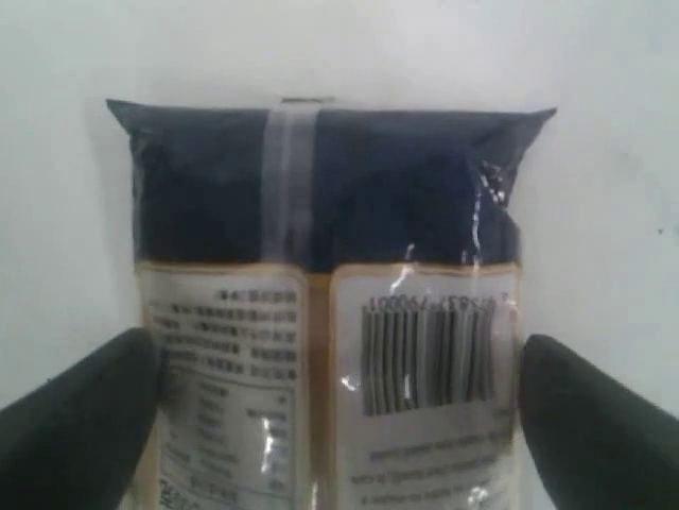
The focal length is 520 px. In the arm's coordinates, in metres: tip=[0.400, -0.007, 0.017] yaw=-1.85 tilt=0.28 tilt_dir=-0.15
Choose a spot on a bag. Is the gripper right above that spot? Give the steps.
Bag: pixel (329, 252)
Going straight down, the gripper lands at: (336, 371)
Gap right in the image ≈ -0.002 m
Gap up in the image ≈ 0.029 m
Image right, in the arm's axes = (cos(yaw), sin(yaw)) = (cos(-1.85), sin(-1.85)) = (-0.276, -0.961)
Image up, in the arm's axes = (-sin(yaw), cos(yaw)) = (0.961, -0.276)
Move = gap right × image right + gap up × image up = -0.002 × (-0.276, -0.961) + 0.029 × (0.961, -0.276) = (0.028, -0.006) m
New position = tip + move = (0.400, -0.007) + (0.028, -0.006) = (0.428, -0.013) m
Distance to move = √(0.028² + (-0.006)²) = 0.029 m
Lined up (within 0.02 m)? 0.029 ≥ 0.02, so no
